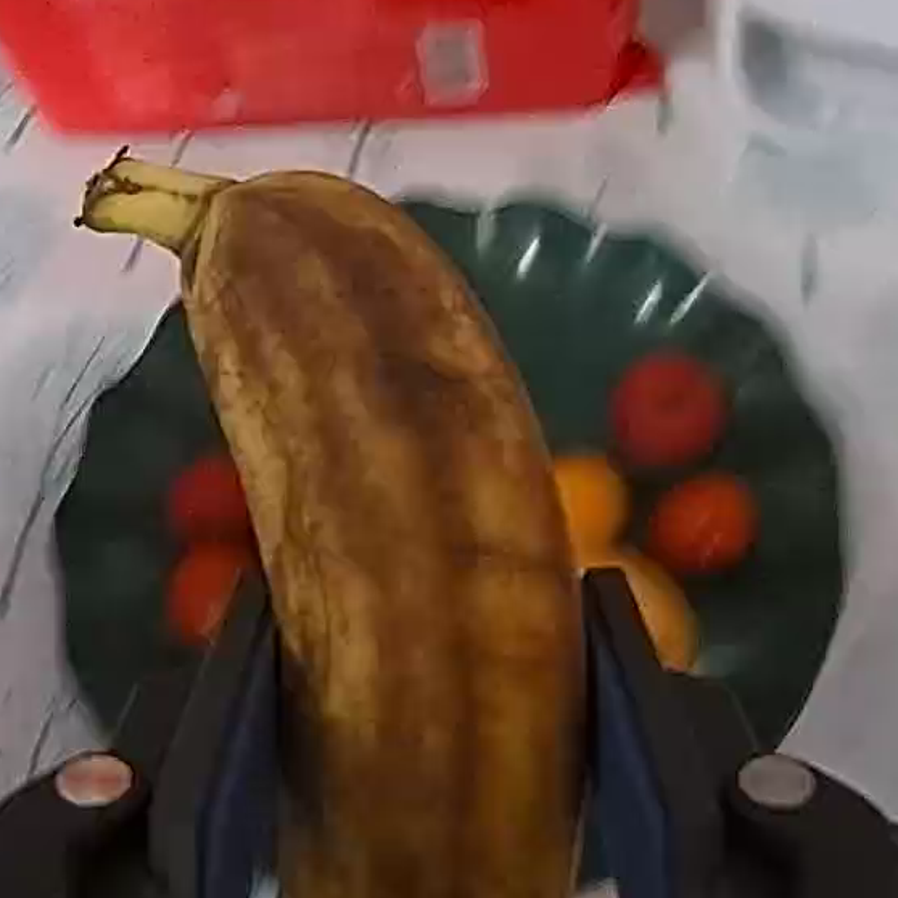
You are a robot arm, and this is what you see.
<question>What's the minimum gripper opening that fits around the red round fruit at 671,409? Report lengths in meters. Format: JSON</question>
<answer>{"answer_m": 0.037}</answer>
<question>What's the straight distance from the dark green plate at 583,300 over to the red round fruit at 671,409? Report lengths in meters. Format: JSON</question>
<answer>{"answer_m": 0.061}</answer>
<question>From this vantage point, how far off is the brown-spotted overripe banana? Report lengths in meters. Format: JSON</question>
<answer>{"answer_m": 0.105}</answer>
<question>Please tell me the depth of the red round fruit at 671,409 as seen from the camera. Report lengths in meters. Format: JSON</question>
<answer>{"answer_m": 0.291}</answer>
